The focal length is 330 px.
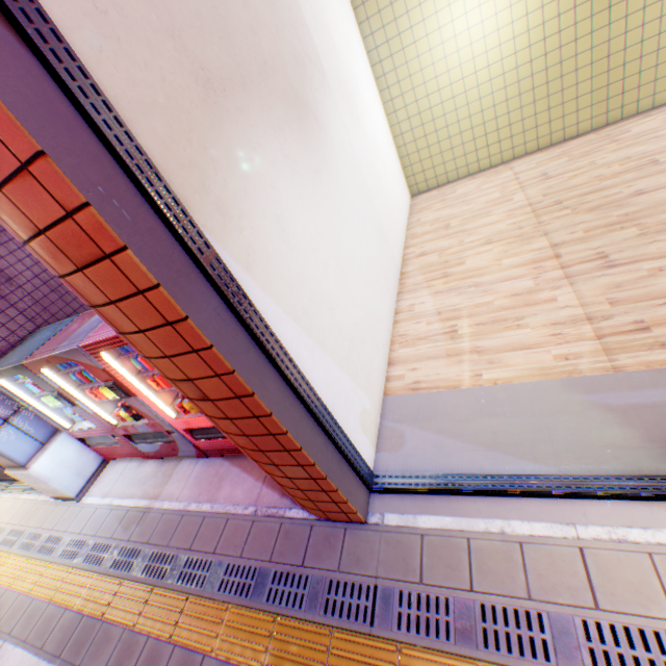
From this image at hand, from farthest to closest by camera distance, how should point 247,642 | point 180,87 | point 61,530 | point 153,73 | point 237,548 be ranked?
point 61,530 → point 237,548 → point 247,642 → point 180,87 → point 153,73

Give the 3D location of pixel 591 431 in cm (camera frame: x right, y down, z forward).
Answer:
(207, 79, 266)

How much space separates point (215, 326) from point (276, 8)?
134 inches

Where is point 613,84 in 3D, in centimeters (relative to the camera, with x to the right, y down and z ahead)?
(516, -457, 613)

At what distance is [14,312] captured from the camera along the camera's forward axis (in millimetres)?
4734

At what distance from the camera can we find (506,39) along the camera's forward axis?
6.04 m

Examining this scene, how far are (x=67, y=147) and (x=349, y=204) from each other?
317cm

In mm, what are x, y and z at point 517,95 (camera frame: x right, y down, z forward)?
(3618, -4658, 6523)

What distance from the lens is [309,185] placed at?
3145 mm

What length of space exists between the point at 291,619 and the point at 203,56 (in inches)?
158

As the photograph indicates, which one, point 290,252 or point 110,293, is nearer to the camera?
point 110,293

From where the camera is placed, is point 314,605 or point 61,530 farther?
point 61,530

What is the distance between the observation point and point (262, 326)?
6.66 ft

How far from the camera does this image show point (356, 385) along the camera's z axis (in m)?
3.26

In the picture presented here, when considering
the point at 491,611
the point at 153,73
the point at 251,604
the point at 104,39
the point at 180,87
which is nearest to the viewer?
the point at 104,39

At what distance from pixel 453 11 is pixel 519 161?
9.91 feet

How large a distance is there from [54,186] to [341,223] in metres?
2.80

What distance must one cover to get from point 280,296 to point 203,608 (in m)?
2.86

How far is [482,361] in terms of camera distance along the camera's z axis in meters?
3.65

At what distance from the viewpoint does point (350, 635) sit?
2.34 metres

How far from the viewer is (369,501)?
9.90ft

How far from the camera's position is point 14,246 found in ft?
16.0

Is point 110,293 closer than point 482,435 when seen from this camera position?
Yes
